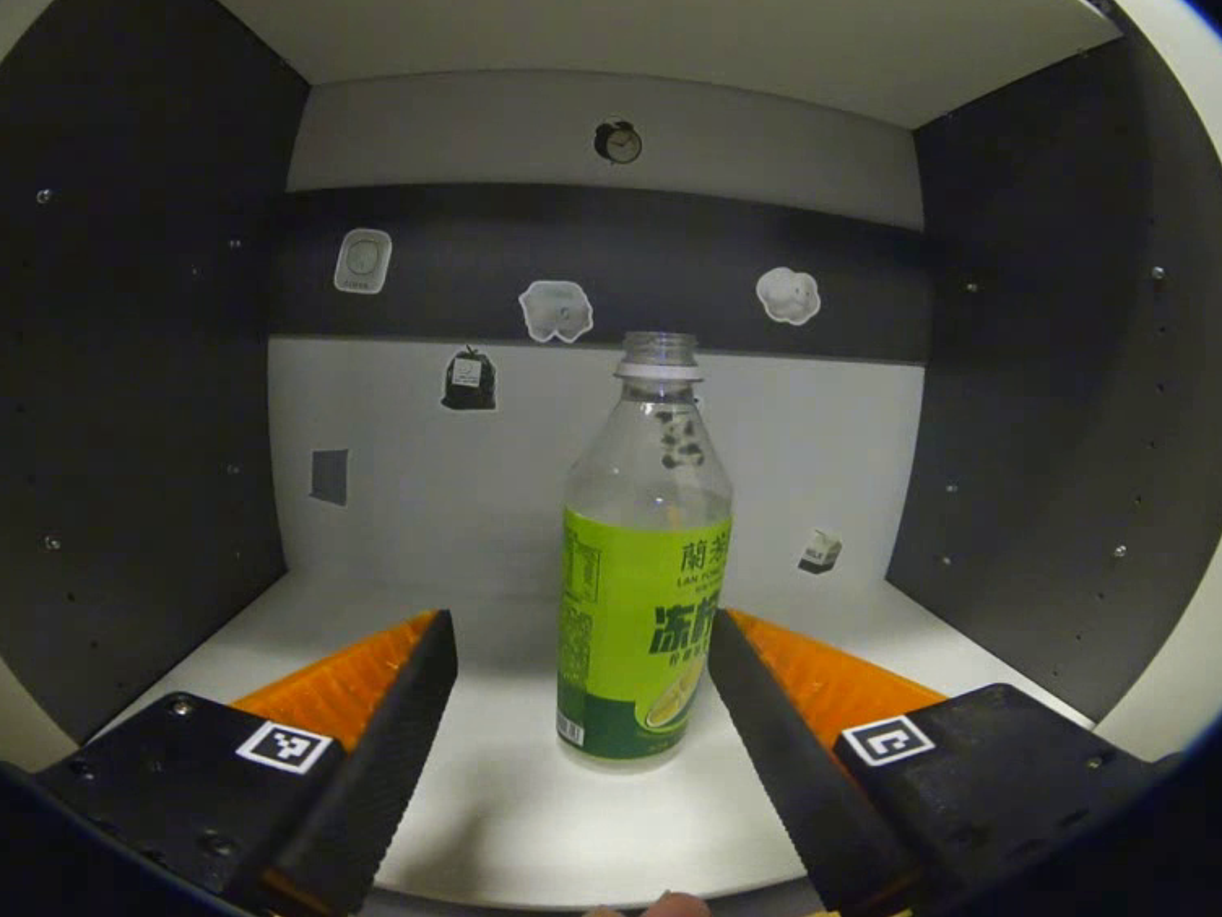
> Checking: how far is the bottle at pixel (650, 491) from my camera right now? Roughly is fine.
15 centimetres
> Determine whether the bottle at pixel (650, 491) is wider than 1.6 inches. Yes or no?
yes
